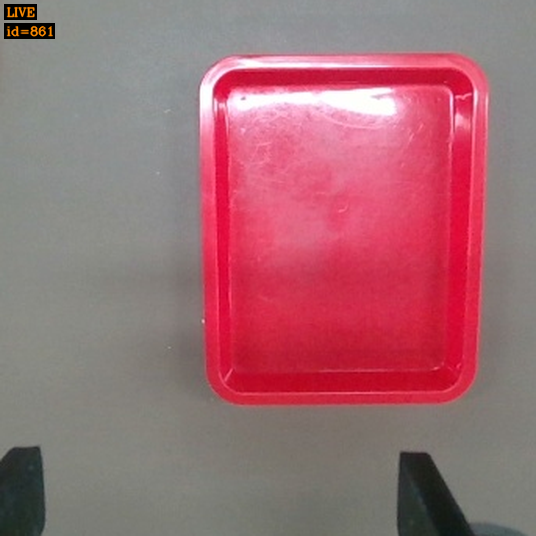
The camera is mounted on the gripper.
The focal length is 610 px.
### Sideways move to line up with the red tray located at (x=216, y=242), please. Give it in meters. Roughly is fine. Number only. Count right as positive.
-0.03

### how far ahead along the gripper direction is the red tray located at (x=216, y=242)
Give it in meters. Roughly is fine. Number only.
0.41

